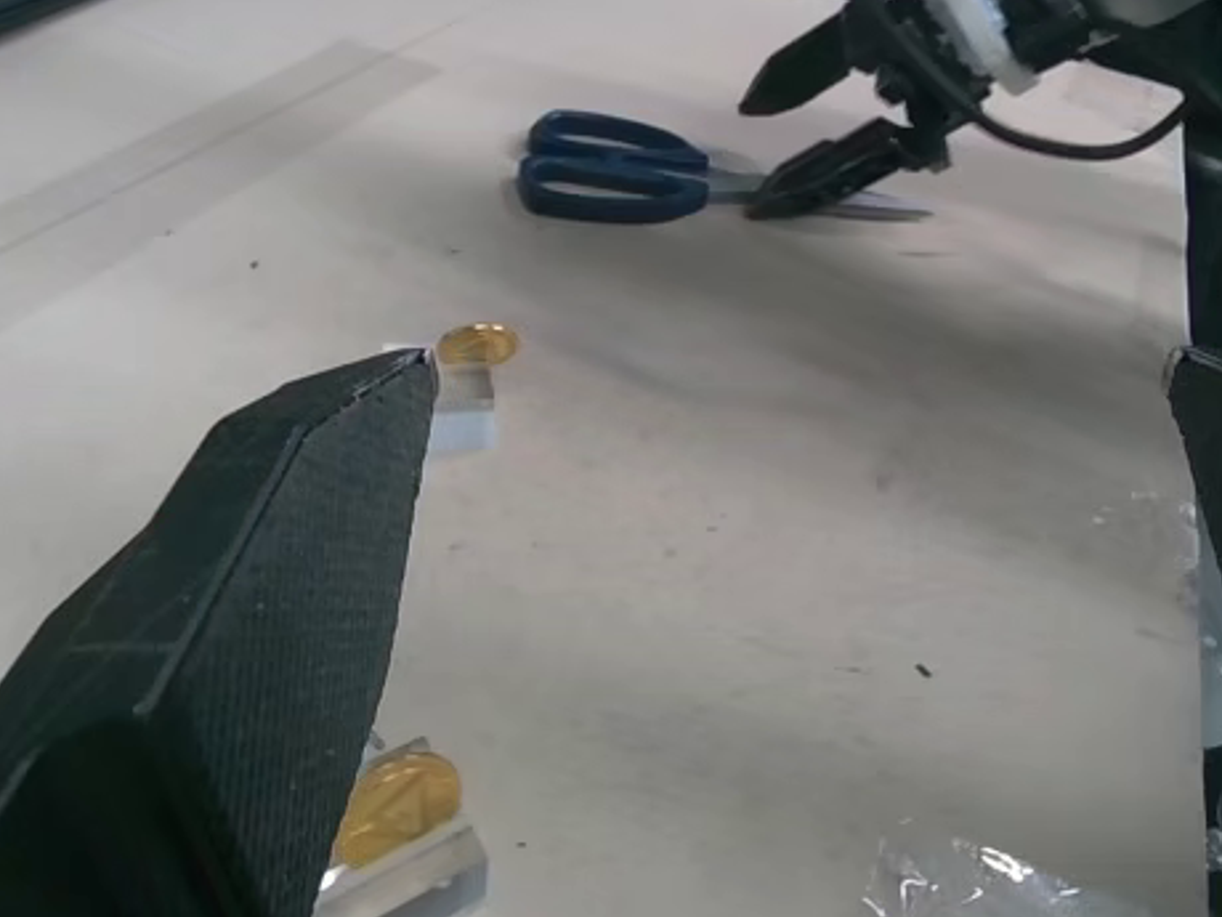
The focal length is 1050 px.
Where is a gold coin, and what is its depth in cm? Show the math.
Position in the image: (407, 793)
Edge pixels: (371, 769), (409, 842)
Span in pixels = √((409 - 371)² + (842 - 769)²) = 82 px
Real span ≈ 1.6 cm
Distance from the camera = focal length × real span / span in pixels = 1050 × 1.6 / 82 = 20.5 cm
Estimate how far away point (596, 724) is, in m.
0.234
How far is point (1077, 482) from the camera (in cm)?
32.7
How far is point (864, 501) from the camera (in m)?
0.305
